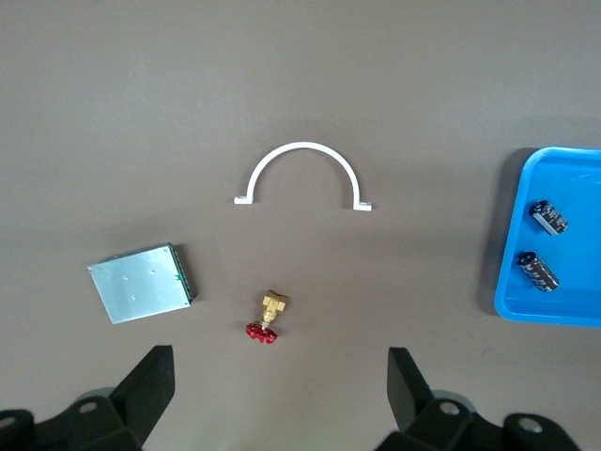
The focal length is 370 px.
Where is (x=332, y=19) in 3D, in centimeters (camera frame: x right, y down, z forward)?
(4.0, -28.4, 48.8)

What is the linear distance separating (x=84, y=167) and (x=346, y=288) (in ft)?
1.442

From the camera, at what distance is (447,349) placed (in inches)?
23.77

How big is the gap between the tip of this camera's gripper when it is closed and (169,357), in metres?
0.048

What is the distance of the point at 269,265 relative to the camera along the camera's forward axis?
1.878ft

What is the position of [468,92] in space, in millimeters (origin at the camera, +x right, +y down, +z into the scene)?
(231, -192, 507)

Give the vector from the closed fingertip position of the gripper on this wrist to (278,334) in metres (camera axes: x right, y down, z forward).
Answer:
(-0.031, 0.112, 0.438)

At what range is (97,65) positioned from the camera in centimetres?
50.6

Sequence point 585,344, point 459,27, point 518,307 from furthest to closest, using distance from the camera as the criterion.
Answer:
point 585,344
point 518,307
point 459,27

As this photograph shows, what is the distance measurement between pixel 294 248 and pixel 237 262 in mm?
93

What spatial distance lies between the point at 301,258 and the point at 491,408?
16.90 inches

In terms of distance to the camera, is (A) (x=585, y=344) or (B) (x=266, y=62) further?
(A) (x=585, y=344)

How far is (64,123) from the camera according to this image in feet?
1.724

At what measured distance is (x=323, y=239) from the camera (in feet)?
1.839

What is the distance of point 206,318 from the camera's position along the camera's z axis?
0.597 metres

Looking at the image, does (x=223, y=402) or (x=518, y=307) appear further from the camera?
(x=223, y=402)

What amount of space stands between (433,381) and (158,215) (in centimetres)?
53.0

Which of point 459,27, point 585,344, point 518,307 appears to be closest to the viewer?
point 459,27

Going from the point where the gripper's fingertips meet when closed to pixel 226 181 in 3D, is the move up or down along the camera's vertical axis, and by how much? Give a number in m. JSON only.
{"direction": "up", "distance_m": 0.133}

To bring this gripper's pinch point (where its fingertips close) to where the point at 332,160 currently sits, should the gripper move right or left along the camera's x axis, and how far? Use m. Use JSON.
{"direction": "right", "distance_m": 0.053}

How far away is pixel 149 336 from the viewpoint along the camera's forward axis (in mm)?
607

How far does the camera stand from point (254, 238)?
0.562 metres

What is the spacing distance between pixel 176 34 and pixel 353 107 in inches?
10.39

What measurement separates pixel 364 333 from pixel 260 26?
19.10 inches

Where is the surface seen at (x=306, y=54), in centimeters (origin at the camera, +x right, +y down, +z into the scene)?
(0.4, -24.1, 49.8)

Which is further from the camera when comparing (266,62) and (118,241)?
(118,241)

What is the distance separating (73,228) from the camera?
1.849 feet
